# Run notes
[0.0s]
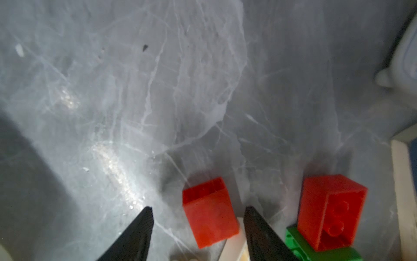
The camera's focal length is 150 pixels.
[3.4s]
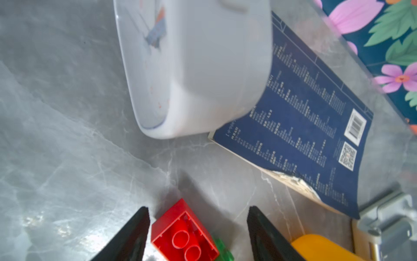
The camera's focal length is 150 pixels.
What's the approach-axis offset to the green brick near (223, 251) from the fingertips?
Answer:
About 0.3 in.
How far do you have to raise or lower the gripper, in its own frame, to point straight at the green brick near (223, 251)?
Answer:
Down 2.2 in.
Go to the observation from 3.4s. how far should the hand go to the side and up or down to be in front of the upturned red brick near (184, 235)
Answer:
Left 0.5 in and down 1.2 in.
